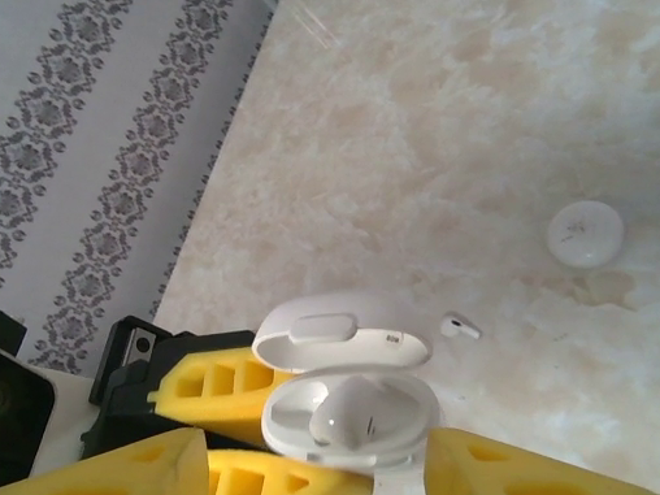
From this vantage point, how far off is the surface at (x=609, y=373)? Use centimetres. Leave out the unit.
34

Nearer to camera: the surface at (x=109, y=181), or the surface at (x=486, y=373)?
surface at (x=486, y=373)

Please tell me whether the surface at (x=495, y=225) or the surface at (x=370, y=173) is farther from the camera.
surface at (x=370, y=173)

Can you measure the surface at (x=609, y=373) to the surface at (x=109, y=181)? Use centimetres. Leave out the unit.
61

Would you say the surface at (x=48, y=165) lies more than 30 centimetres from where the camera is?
Yes.

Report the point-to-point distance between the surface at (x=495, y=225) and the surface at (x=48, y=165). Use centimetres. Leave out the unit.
53

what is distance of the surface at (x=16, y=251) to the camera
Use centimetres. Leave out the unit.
60

